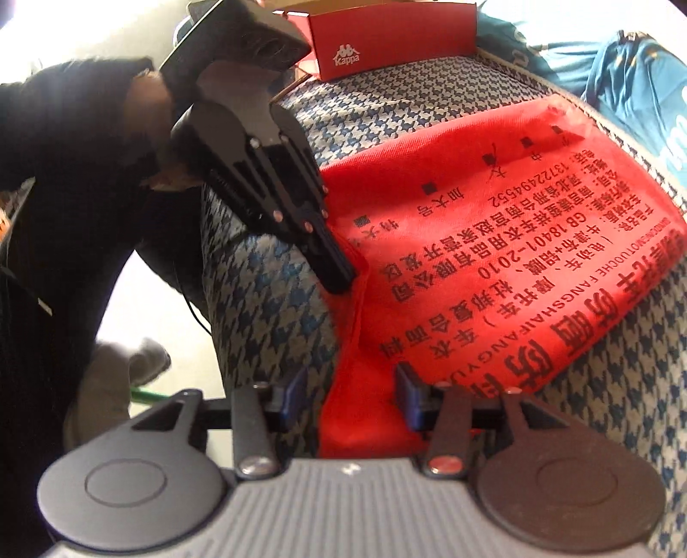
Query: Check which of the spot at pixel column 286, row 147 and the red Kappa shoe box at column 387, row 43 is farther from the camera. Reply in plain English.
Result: In terms of distance to the camera, between the spot at pixel column 286, row 147 and the red Kappa shoe box at column 387, row 43 the larger belongs to the red Kappa shoe box at column 387, row 43.
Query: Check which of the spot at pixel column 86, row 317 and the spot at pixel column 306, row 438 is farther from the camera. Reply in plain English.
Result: In terms of distance to the camera, between the spot at pixel column 86, row 317 and the spot at pixel column 306, row 438 the larger belongs to the spot at pixel column 86, row 317.
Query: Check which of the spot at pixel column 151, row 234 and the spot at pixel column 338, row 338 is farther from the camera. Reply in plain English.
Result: In terms of distance to the camera, between the spot at pixel column 151, row 234 and the spot at pixel column 338, row 338 the larger belongs to the spot at pixel column 151, row 234.
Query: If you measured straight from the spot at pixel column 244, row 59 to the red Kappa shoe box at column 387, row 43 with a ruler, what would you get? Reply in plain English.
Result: The actual distance between the spot at pixel column 244, row 59 and the red Kappa shoe box at column 387, row 43 is close to 39.7 cm.
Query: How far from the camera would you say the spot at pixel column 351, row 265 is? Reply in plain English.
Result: The depth of the spot at pixel column 351, row 265 is 21.6 cm.
